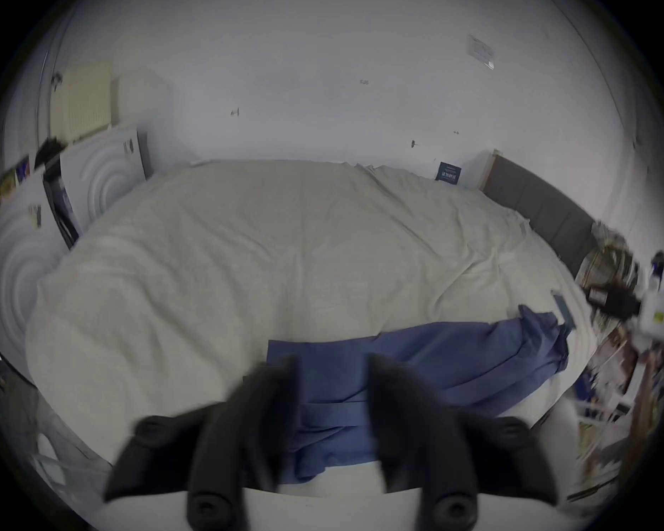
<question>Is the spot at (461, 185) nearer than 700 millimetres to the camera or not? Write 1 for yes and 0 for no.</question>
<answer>0</answer>
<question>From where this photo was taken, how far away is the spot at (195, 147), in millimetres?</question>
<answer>851 millimetres</answer>
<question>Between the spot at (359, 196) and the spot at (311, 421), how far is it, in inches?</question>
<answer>23.5 inches</answer>
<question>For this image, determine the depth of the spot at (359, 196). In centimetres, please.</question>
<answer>61.7 centimetres</answer>
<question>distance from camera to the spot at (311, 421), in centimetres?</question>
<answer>18.0 centimetres</answer>
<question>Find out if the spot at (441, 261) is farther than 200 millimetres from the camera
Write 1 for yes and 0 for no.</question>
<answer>1</answer>
